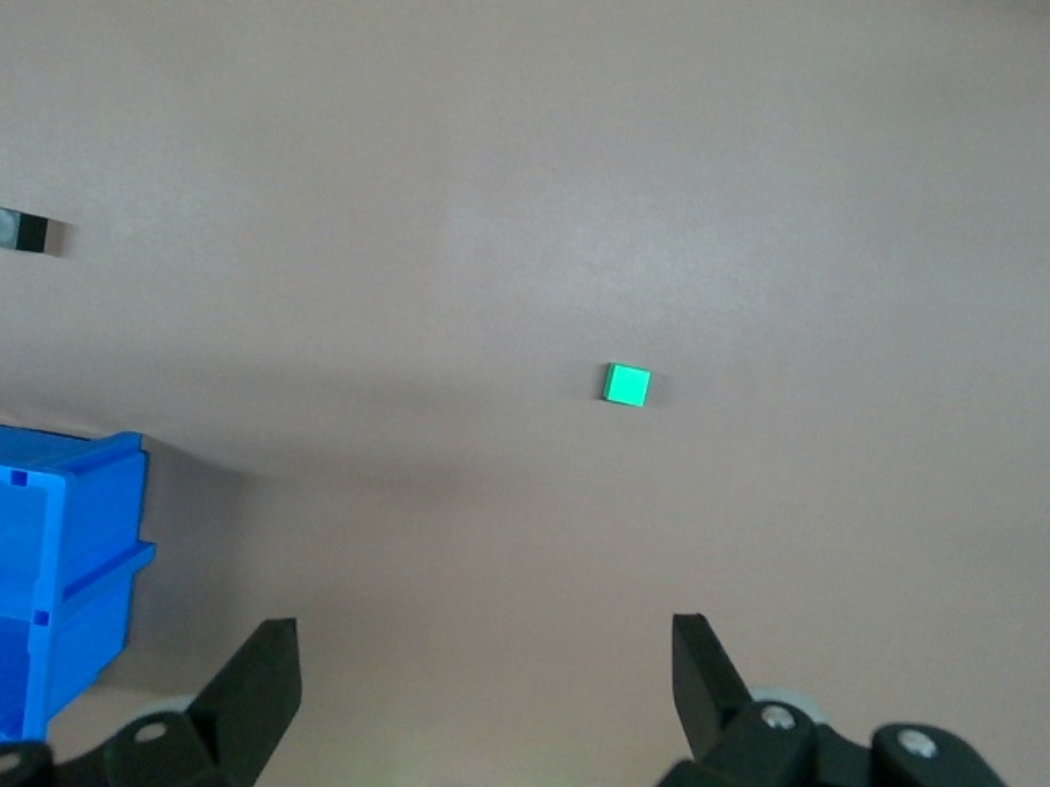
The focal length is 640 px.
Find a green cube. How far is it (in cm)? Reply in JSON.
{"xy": [625, 384], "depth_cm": 61.3}
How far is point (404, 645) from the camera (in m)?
0.686
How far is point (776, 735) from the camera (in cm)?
10.0
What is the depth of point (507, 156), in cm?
61.7
